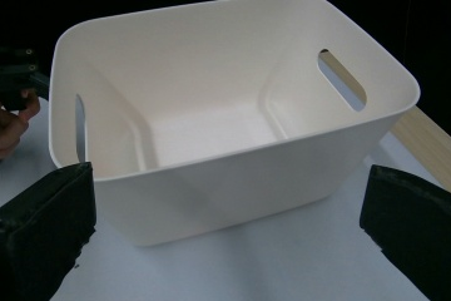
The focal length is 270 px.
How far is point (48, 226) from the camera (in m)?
0.063
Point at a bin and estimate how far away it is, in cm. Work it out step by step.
Location: (236, 182)
Opposite edges: (49, 144), (416, 83)
Size in the image = sqrt((416 - 49)**2 + (144 - 83)**2) = 372 px
Real size ~ 25.9 cm
Depth = focal length * real size / size in the image = 270 * 25.9 / 372 = 18.8 cm
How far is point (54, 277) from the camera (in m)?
0.066
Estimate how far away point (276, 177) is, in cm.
20.7
